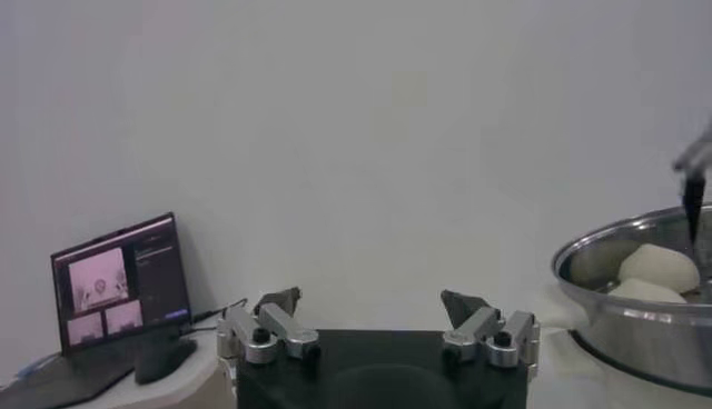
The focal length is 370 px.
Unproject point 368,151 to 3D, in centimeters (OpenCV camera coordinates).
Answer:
(2.3, -11.2, 76.2)

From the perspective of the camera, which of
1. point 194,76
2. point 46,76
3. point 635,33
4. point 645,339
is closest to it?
point 645,339

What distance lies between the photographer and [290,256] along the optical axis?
810 millimetres

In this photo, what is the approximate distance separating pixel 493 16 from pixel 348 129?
0.35 metres

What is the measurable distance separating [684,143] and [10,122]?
147.9cm

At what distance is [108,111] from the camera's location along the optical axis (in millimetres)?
867

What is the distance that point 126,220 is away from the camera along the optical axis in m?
0.88

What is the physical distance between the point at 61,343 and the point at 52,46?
0.72 metres

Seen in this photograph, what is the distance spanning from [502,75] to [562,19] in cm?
13.9

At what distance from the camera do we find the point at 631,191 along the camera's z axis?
2.170ft

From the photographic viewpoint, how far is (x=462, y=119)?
72.1cm

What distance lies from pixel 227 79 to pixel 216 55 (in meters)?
0.06

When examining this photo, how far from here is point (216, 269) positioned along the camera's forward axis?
0.85 metres

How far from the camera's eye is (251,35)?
0.79 m

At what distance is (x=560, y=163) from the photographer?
69.0cm

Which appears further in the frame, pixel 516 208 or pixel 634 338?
pixel 516 208

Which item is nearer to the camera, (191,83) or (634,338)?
(634,338)

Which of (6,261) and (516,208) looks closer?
(516,208)

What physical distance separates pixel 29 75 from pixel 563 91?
4.013ft

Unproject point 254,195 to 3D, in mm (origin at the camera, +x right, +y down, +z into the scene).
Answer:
(-231, -24, 816)

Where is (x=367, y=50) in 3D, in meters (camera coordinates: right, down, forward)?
(0.020, -0.318, 0.747)

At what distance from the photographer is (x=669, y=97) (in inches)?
24.61

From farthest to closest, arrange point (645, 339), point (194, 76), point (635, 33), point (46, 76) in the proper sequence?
point (46, 76) > point (194, 76) > point (635, 33) > point (645, 339)
